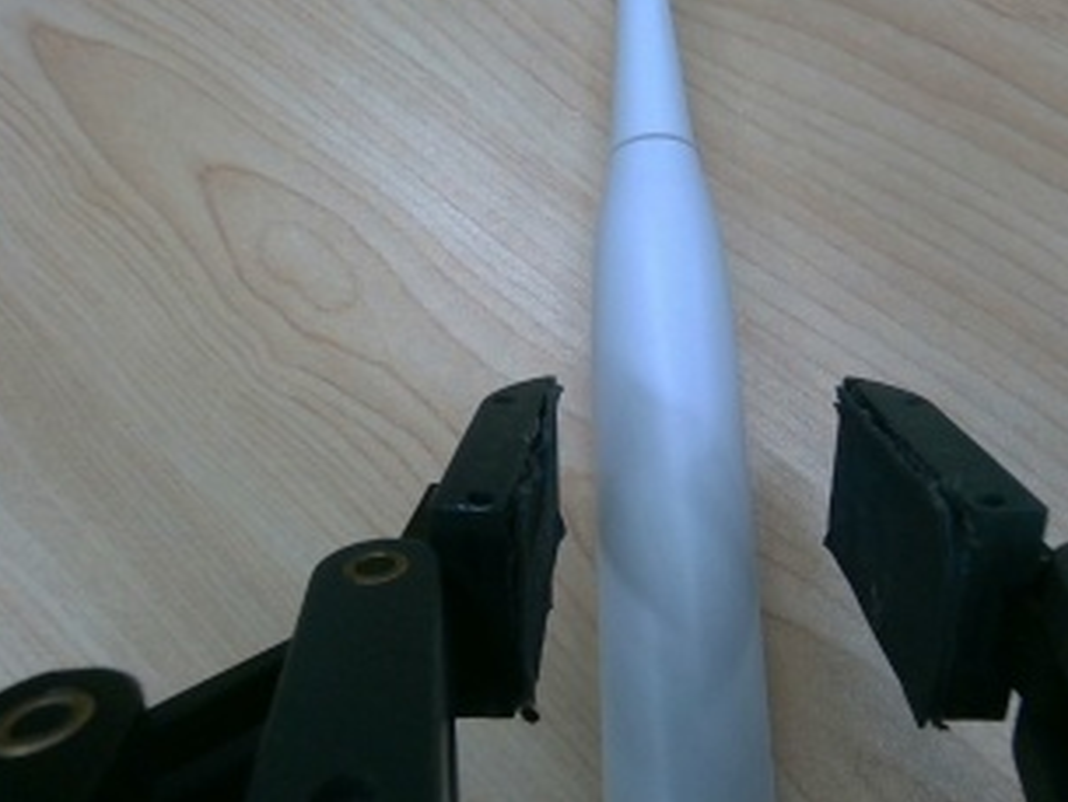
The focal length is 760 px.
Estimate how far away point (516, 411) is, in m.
0.090
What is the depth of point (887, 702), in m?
0.126
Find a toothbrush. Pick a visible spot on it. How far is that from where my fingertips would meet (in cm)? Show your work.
Where the fingertips would meet: at (692, 432), depth ≈ 11.2 cm
Toothbrush: at (653, 264), depth ≈ 13.0 cm
Ahead = object depth - fingertip depth = 13.0 - 11.2 = 1.8 cm
Right of the fingertips ≈ -0.5 cm
Down from the fingertips ≈ -2.8 cm
Total distance = √(ahead² + right² + down²) = √(1.8² + (-0.5)² + (-2.8)²) = 3.4 cm
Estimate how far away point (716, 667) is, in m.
0.091
